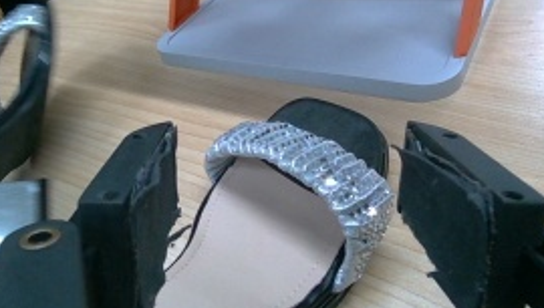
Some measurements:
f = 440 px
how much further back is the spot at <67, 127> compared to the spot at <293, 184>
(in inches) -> ~4.3 in
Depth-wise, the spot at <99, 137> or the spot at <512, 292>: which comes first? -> The spot at <512, 292>
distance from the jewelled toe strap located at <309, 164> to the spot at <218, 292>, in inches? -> ~2.6 in
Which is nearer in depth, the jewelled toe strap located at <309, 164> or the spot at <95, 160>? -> The jewelled toe strap located at <309, 164>
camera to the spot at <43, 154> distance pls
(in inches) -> ~12.2 in
